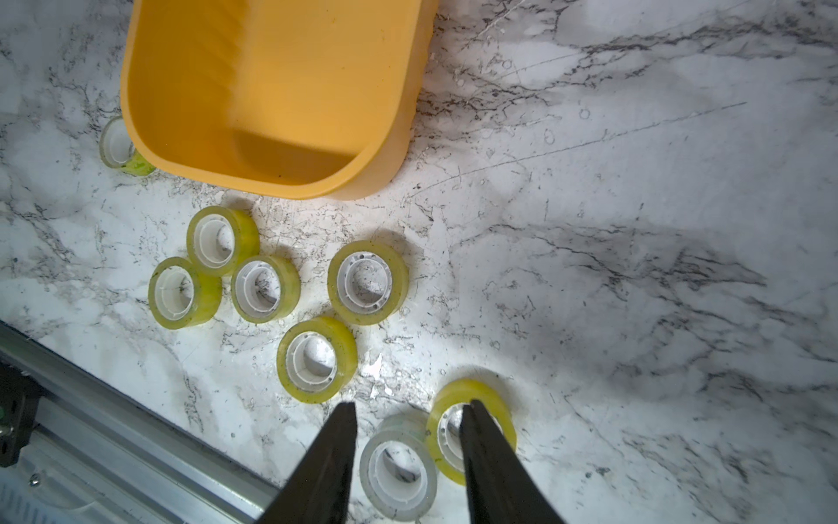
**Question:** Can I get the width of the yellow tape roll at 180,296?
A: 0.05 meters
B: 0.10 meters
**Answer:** A

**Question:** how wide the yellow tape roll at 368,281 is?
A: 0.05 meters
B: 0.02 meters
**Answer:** A

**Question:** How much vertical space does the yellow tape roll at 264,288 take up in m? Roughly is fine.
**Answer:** 0.02 meters

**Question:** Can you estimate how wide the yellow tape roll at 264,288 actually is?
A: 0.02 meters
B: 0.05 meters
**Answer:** B

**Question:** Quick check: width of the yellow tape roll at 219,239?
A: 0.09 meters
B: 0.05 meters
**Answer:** B

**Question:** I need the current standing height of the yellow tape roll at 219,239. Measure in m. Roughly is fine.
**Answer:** 0.02 meters

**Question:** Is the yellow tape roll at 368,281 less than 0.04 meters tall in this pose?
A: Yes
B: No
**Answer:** A

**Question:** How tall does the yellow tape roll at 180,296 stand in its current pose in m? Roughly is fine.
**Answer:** 0.02 meters

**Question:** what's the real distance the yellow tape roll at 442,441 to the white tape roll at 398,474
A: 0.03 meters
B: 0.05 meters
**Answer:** B

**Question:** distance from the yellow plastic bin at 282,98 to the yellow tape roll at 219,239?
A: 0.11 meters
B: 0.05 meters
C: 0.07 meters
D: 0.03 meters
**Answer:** A

